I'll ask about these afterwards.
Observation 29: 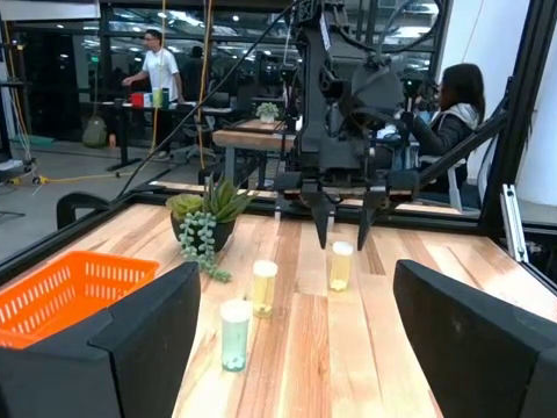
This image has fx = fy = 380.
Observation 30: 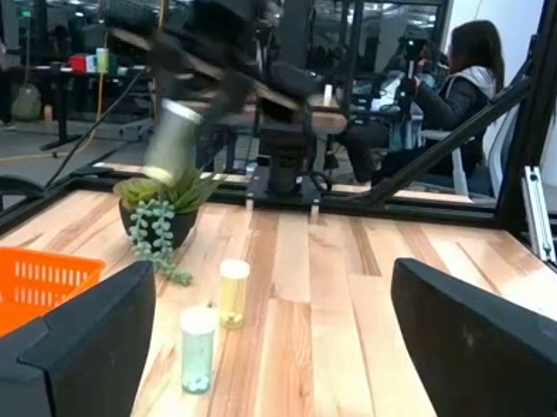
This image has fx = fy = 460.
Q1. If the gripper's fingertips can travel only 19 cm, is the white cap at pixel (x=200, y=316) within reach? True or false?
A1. false

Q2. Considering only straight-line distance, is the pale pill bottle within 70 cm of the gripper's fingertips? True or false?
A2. true

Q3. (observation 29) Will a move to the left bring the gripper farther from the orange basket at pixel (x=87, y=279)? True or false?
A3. false

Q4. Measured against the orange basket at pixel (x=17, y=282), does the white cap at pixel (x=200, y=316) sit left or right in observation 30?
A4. right

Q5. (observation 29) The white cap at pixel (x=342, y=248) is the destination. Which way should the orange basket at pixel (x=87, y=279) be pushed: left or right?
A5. right

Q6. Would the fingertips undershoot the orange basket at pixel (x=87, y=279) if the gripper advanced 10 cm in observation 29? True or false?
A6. true

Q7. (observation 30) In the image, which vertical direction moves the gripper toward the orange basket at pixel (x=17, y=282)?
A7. down

